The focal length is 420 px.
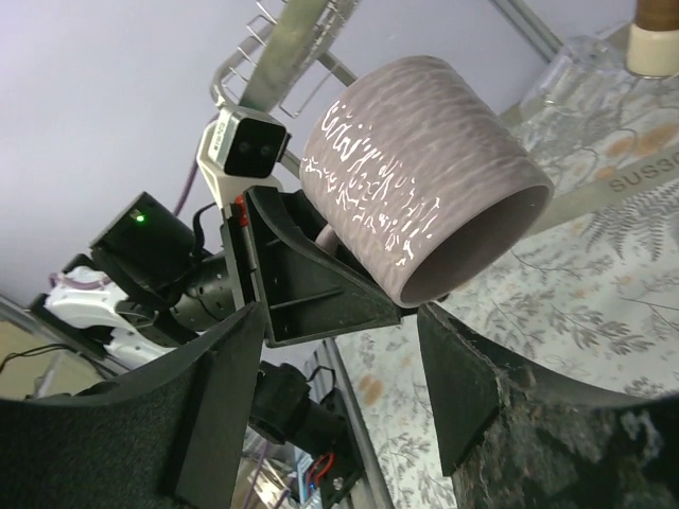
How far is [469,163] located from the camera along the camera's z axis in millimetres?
162

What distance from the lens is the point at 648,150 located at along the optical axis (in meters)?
0.436

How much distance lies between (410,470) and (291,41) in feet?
1.420

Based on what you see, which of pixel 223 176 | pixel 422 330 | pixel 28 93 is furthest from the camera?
pixel 28 93

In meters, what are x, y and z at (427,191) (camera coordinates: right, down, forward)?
(0.033, -0.027, 0.166)

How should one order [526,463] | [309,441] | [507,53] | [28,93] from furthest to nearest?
[507,53] → [28,93] → [309,441] → [526,463]

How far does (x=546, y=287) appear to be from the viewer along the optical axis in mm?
431

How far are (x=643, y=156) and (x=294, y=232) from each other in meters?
0.406

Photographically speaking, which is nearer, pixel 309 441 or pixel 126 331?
pixel 126 331

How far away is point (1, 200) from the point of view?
73.5cm

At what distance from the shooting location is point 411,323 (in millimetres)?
617

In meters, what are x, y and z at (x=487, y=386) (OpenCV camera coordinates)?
(0.028, 0.025, 0.081)

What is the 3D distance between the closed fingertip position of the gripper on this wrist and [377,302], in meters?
0.073

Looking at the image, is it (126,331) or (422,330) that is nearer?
(422,330)

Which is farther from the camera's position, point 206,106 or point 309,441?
point 206,106

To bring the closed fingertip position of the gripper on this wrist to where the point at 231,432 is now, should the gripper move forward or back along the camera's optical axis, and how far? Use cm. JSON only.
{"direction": "back", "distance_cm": 4.2}

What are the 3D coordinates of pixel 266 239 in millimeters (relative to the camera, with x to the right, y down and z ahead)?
(-47, -12, 256)

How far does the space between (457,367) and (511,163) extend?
0.322 ft

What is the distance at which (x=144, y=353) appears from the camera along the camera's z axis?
50.8cm

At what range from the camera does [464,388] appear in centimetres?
9.6

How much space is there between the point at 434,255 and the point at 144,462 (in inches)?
7.02

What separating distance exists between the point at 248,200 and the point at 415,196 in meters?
0.124

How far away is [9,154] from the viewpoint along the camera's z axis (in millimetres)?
719

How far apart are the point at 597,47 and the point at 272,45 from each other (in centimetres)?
36.0

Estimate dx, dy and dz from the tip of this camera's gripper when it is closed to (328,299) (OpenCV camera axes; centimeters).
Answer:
(-0.8, 0.4, 8.9)

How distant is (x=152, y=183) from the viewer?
0.765 m

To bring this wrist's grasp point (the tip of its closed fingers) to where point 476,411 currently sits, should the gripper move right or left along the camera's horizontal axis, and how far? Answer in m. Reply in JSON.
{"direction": "right", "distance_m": 0.029}
